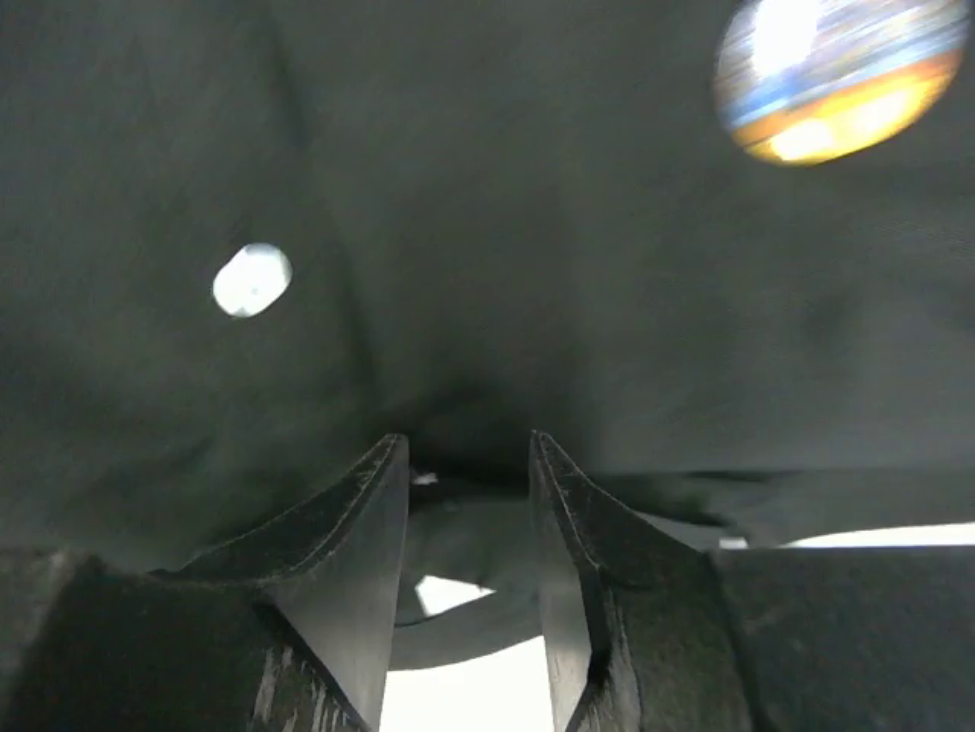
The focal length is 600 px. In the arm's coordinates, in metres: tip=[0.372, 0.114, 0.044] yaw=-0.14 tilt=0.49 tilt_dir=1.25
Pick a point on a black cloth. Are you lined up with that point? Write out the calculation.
Black cloth: pixel (509, 199)
Going straight down, the gripper lands at: (462, 406)
Gap right in the picture ≈ 0.013 m
Gap up in the picture ≈ 0.057 m
Picture right, in the arm's axes = (cos(yaw), sin(yaw)) = (cos(-0.14), sin(-0.14)) = (0.990, -0.140)
Picture up, in the arm's axes = (-sin(yaw), cos(yaw)) = (0.140, 0.990)
Move = gap right * picture right + gap up * picture up = 0.013 * (0.990, -0.140) + 0.057 * (0.140, 0.990) = (0.021, 0.055) m
Goal = tip + move = (0.372, 0.114) + (0.021, 0.055) = (0.393, 0.169) m
Length of the move = sqrt(0.021^2 + 0.055^2) = 0.059 m
Lined up (within 0.02 m)? 0.059 >= 0.02, so no
